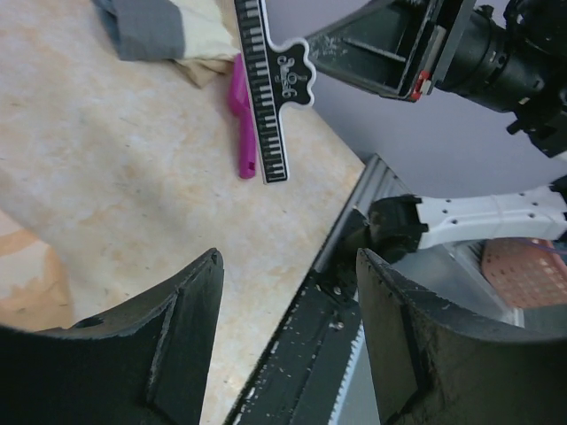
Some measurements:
The spot at pixel column 519, row 85 sits 0.272 m from the camera.
Looking at the spot at pixel column 490, row 249 and the spot at pixel column 549, row 274, the one further back is the spot at pixel column 490, row 249.
Along the camera's viewing axis, the spot at pixel column 50, row 147 is 0.385 m out.
